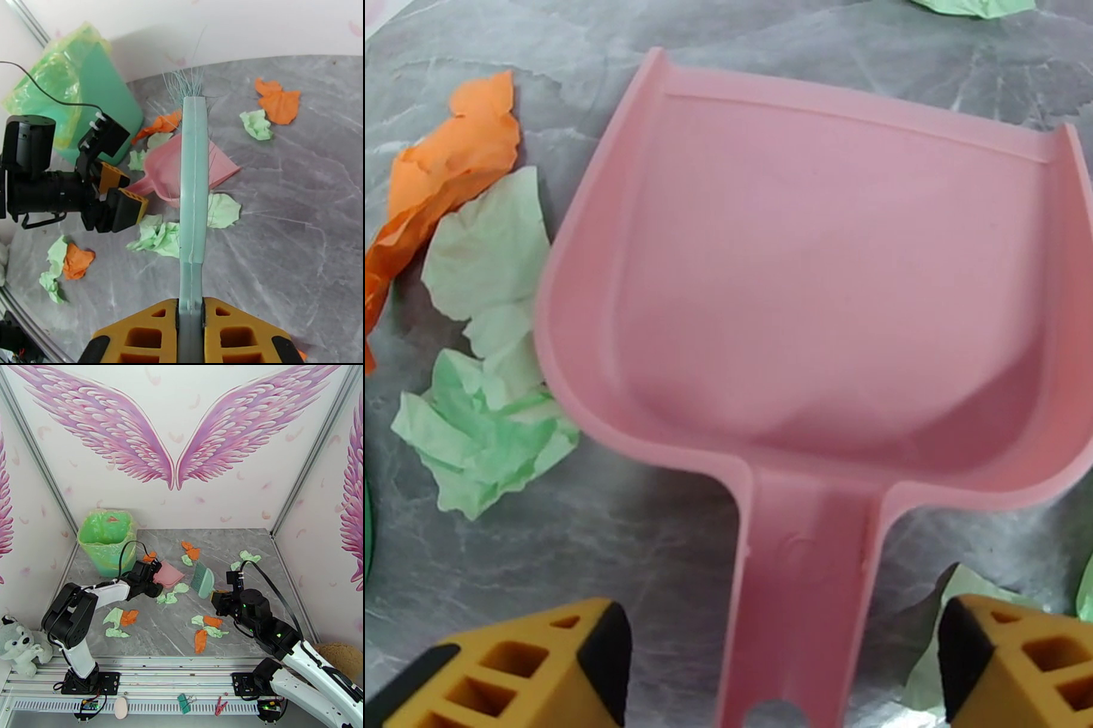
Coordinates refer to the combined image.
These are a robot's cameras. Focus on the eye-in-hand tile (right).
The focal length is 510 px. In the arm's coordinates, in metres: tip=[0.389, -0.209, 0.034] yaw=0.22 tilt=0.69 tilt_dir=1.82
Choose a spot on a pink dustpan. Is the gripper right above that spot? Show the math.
Pink dustpan: pixel (825, 301)
Spot straight below the gripper: (802, 622)
Error right in the picture ≈ 0.007 m
Error up in the picture ≈ 0.075 m
Picture right, in the arm's axes = (cos(yaw), sin(yaw)) = (cos(0.22), sin(0.22)) = (0.976, 0.218)
Picture up, in the arm's axes = (-sin(yaw), cos(yaw)) = (-0.218, 0.976)
Move = error right · picture right + error up · picture up = 0.007 · (0.976, 0.218) + 0.075 · (-0.218, 0.976) = (-0.010, 0.075) m
New position = tip + move = (0.389, -0.209) + (-0.010, 0.075) = (0.379, -0.134) m
Length of the move = √((-0.010)² + 0.075²) = 0.076 m
Lined up (within 0.02 m)? 0.076 ≥ 0.02, so no
